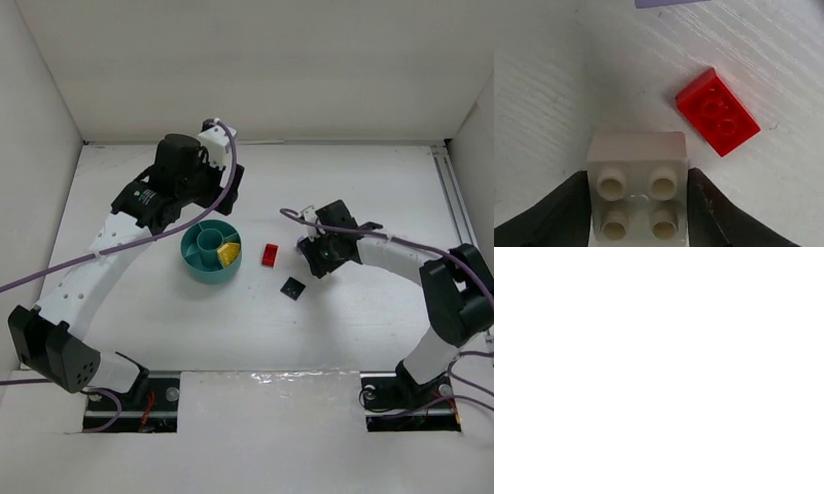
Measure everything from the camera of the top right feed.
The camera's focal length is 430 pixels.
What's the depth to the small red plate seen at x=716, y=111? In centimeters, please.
Roughly 13.4 cm.
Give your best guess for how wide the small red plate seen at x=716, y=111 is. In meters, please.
Roughly 0.016 m.
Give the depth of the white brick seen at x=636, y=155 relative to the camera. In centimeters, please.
Roughly 13.4 cm.
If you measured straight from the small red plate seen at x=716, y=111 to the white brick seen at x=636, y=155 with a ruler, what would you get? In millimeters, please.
Roughly 29 mm.
